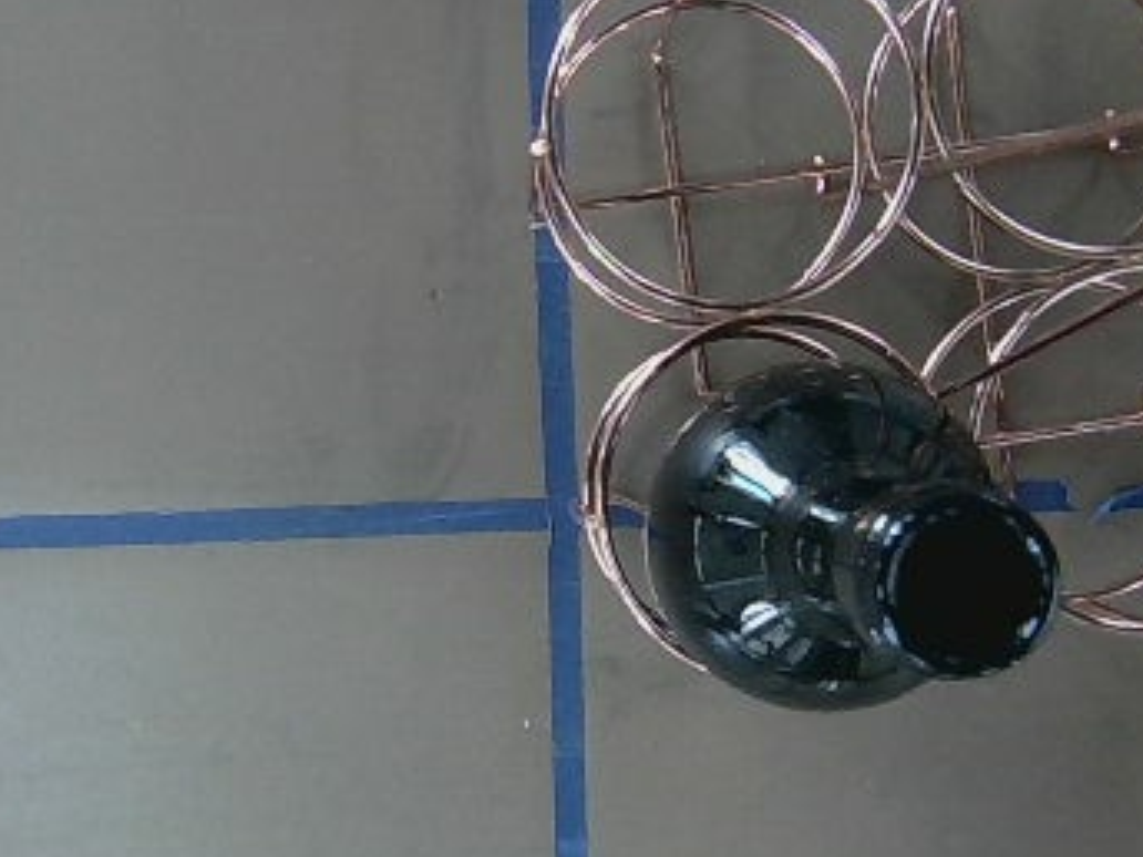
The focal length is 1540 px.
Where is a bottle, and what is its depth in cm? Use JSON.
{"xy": [842, 559], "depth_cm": 24.1}
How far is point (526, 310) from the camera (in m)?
0.47
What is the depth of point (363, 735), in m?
0.47
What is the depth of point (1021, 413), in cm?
46.5
